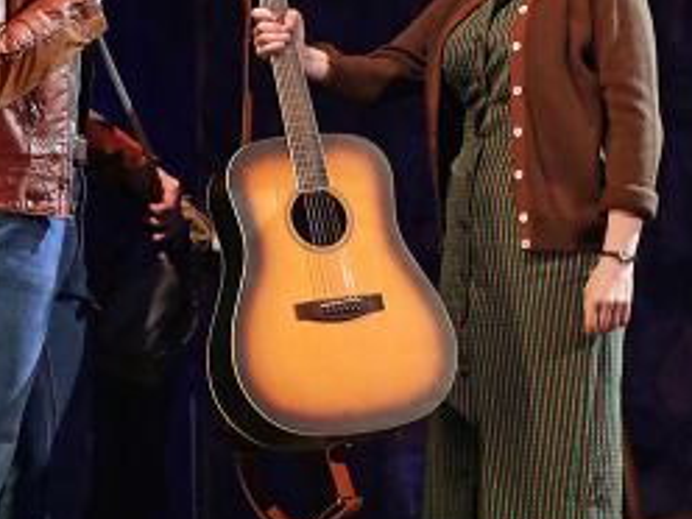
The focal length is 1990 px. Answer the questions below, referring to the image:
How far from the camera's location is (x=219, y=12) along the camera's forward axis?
560cm

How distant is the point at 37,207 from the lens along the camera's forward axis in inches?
117

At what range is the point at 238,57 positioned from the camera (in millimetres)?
5609

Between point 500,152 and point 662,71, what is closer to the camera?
point 500,152

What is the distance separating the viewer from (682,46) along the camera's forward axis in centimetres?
595

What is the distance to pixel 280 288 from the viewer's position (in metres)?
3.19

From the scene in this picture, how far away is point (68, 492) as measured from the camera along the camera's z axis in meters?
3.17

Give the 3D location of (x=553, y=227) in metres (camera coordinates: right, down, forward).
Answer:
(0.34, -0.05, 3.28)

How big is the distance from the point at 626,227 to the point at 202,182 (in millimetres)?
2408

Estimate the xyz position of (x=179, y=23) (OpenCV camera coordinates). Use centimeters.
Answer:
(-48, -68, 567)

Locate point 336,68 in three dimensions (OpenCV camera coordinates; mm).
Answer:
(-18, -343, 3570)

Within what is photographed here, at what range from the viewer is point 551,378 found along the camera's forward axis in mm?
3301

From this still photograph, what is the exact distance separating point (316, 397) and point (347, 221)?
329mm

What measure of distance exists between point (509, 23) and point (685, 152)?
103 inches

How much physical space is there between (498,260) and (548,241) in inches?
4.8

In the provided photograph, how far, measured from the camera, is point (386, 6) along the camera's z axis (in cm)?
572

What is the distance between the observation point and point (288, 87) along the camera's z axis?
132 inches

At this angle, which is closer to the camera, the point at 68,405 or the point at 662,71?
the point at 68,405

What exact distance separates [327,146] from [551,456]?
64 centimetres

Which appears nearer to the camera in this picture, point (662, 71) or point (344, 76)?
point (344, 76)

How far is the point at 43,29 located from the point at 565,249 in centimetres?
94
